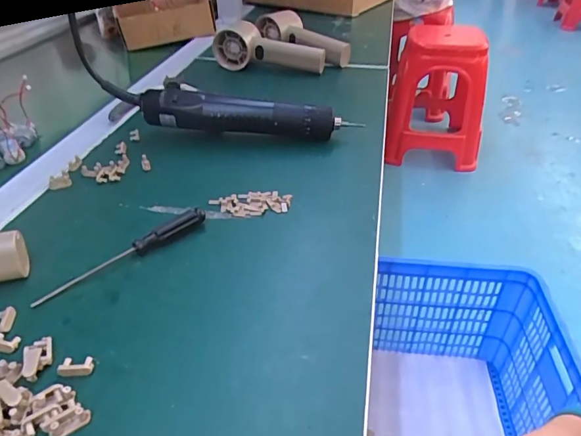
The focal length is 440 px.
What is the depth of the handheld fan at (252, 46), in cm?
66.8
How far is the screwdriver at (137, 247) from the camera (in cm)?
32.3
